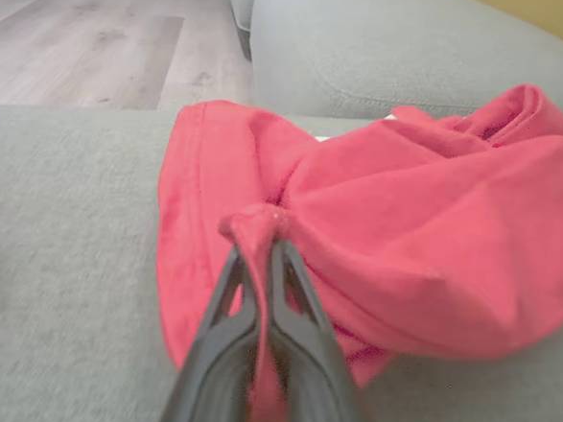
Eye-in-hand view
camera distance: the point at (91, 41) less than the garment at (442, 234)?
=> No
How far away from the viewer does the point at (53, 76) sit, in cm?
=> Looks like 139.9 centimetres.
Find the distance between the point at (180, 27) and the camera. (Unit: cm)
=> Somewhere near 201.6 centimetres.
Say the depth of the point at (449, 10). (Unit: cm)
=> I'd say 93.2 centimetres.
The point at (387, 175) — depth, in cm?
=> The point at (387, 175) sits about 18.3 centimetres away.
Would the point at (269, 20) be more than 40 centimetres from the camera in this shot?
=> Yes
